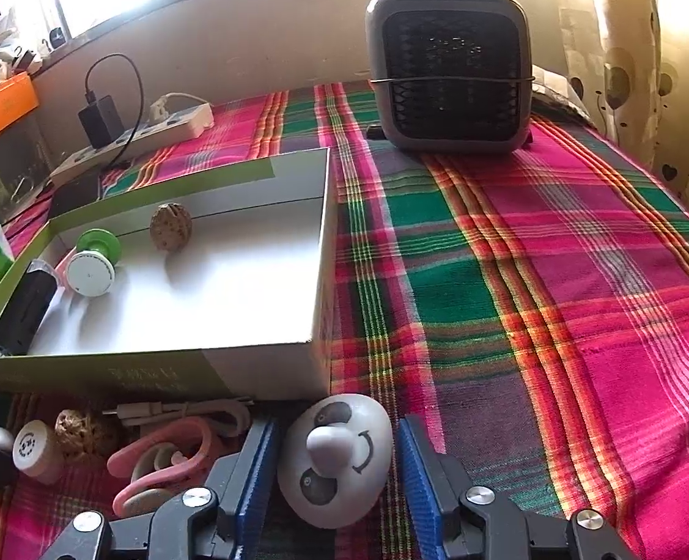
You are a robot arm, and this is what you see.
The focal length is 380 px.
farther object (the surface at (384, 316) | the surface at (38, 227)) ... The surface at (38, 227).
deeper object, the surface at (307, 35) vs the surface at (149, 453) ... The surface at (307, 35).
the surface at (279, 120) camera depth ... 40.0 cm.
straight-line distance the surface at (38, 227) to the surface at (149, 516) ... 43.2 cm.
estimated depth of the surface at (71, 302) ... 20.6 cm.
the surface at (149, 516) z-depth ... 6.5 cm.
